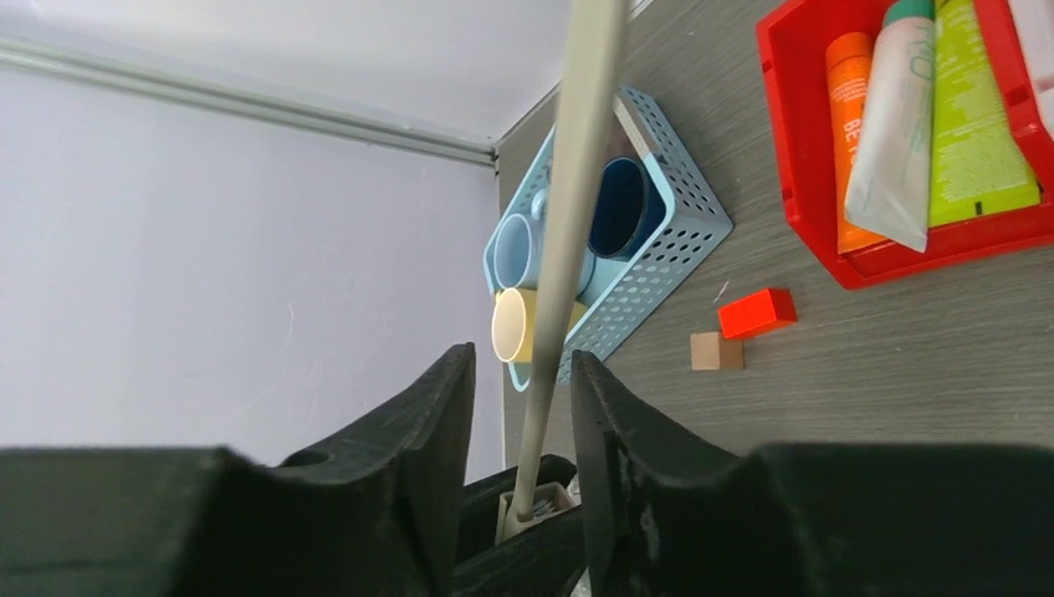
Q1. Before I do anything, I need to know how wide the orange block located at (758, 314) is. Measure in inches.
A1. around 1.2 inches

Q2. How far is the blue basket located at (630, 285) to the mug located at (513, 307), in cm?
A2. around 15.1 centimeters

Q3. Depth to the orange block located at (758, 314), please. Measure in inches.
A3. around 15.7 inches

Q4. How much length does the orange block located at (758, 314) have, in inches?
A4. around 2.2 inches

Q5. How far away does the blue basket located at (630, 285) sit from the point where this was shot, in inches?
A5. around 18.8 inches

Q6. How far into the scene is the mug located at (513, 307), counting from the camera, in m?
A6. around 0.582 meters

